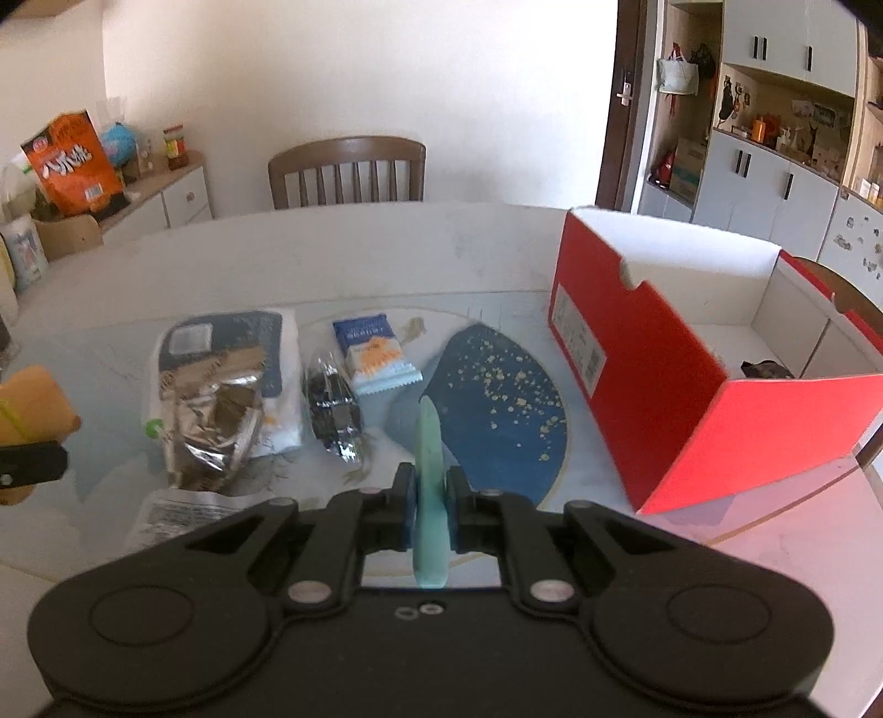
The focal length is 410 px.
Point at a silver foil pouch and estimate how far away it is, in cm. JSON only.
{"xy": [216, 420], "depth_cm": 20.2}
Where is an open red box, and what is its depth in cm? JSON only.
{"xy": [663, 376], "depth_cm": 19.0}
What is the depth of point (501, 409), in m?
0.280
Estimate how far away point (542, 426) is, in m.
0.269
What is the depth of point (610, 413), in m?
0.251
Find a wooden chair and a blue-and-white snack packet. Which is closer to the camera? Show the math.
Wooden chair: at (350, 151), depth ≈ 101.2 cm
Blue-and-white snack packet: at (373, 351), depth ≈ 30.0 cm
Compare the depths: 30.0 < 101.2
Closer: blue-and-white snack packet
